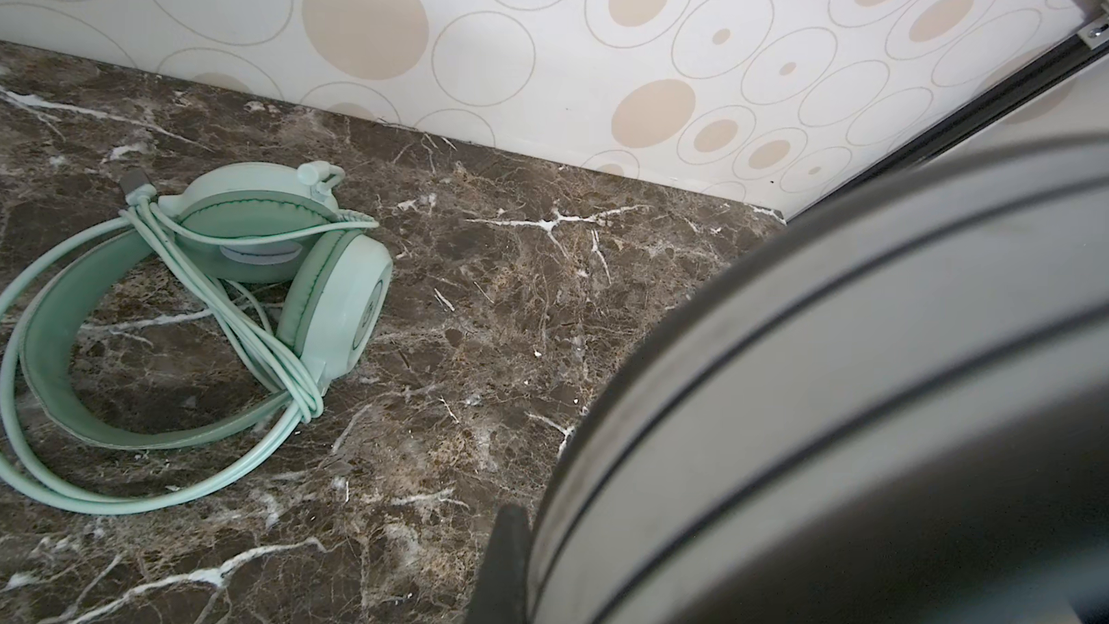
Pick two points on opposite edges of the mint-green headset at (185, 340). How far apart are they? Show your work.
Actual size ≈ 17.6 cm
Edges: (85, 230), (280, 444)
Size in pixels = √((280 - 85)² + (444 - 230)²) = 290 px
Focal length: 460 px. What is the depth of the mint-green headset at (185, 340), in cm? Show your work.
Distance from the camera = focal length · actual size / size in pixels = 460 · 17.6 / 290 = 27.9 cm
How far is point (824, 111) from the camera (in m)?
0.610
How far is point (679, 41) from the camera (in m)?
0.478
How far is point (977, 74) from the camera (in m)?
0.591
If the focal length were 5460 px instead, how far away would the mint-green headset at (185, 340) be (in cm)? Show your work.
Distance from the camera = focal length · actual size / size in pixels = 5460 · 17.6 / 290 = 331.4 cm
